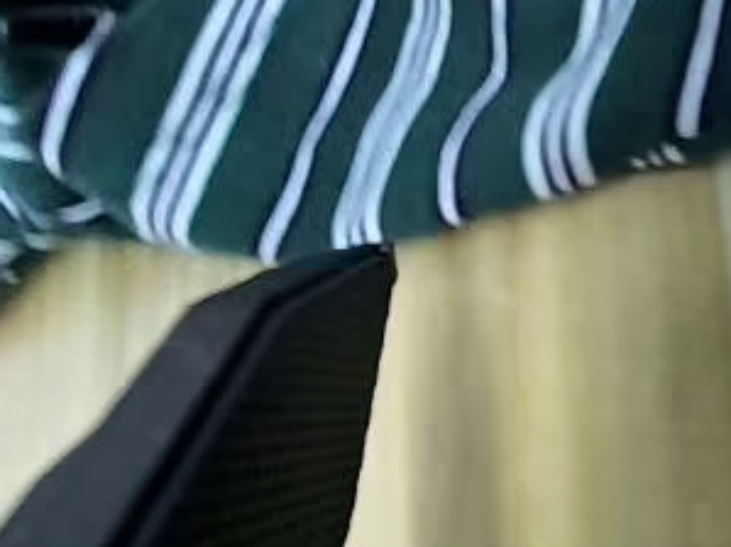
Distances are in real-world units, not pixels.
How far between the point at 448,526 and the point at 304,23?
0.10m

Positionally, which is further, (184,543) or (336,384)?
(336,384)

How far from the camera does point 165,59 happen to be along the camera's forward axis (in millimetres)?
163

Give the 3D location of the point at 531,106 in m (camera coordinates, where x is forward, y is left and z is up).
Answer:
(0.120, -0.027, 0.028)

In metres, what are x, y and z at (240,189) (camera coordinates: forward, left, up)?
(0.157, 0.024, 0.017)

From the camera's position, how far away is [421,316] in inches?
5.55

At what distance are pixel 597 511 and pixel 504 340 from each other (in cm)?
3.2

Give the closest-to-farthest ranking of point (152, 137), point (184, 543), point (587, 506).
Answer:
point (184, 543), point (587, 506), point (152, 137)

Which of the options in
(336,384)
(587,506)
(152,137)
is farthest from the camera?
(152,137)

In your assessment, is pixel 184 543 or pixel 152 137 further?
pixel 152 137

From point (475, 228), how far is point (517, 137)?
0.02 meters

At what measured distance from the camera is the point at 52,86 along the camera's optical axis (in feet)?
0.55

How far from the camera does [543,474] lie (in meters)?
0.12

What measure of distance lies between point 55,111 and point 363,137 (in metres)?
0.07

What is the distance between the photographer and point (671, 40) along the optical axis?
0.345 feet

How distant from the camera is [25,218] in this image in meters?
0.18

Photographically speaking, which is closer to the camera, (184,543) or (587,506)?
(184,543)

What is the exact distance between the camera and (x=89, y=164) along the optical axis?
16.6cm

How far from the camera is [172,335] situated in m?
0.07

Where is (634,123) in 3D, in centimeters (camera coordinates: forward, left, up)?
(10.9, -4.2, 2.4)

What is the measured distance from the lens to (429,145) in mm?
134

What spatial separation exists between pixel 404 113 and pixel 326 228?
27mm

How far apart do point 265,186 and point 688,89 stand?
85 millimetres
